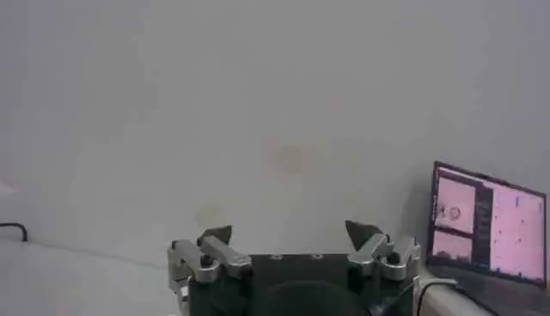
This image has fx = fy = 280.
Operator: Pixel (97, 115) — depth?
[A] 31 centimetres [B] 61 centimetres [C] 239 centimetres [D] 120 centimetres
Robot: [B] 61 centimetres
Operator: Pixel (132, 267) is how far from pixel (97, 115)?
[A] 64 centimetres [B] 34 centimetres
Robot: [B] 34 centimetres
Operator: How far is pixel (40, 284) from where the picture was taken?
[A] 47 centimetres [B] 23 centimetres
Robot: [A] 47 centimetres
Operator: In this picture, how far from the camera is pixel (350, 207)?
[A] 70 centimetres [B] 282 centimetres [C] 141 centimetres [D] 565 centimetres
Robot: [A] 70 centimetres
